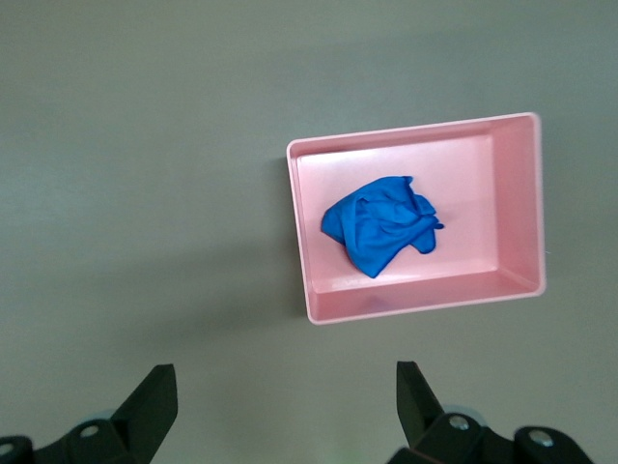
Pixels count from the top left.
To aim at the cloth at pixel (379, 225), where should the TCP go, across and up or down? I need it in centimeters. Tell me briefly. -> Translate 11.5 cm to the right and 2.6 cm up.
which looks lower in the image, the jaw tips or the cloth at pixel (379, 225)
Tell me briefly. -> The jaw tips are lower in the image.
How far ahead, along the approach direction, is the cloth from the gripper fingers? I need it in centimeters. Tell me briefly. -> Around 39.6 cm to go.
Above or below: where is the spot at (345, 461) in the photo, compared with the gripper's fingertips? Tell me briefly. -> In the photo, the spot at (345, 461) is below the gripper's fingertips.
